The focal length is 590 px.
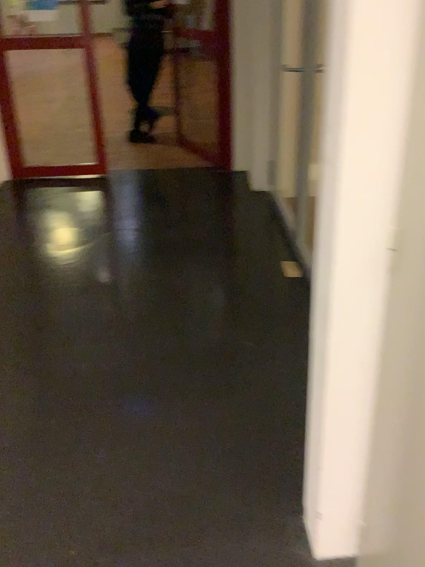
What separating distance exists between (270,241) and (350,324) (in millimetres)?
2442

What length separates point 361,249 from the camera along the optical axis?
3.92ft

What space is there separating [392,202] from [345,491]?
818mm

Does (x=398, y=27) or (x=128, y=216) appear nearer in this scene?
(x=398, y=27)

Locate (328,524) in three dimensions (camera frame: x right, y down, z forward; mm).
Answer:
(317, 655, 1639)

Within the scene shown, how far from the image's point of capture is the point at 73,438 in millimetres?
2126

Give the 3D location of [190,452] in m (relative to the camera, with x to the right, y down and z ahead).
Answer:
(-0.08, 0.57, 2.05)

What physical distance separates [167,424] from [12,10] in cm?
360

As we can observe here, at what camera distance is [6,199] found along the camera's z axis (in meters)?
4.49

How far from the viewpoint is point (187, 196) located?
4474 mm

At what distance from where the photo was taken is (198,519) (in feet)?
5.86

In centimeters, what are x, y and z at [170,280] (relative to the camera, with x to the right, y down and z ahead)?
(-23, -2, 326)

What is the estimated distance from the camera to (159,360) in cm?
258

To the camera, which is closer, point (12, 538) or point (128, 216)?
point (12, 538)

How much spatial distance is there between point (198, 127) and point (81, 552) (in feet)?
12.6

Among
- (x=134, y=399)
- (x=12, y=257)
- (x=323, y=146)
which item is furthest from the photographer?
(x=12, y=257)

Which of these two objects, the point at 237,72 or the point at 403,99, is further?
the point at 237,72

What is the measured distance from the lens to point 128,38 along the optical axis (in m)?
4.47

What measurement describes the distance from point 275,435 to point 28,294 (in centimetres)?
165

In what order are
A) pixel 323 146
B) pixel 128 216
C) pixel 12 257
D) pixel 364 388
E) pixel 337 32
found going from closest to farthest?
pixel 337 32 < pixel 323 146 < pixel 364 388 < pixel 12 257 < pixel 128 216

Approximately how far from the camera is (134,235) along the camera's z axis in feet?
12.6

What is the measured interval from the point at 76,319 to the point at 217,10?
9.09 ft

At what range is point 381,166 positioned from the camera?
1.09 metres
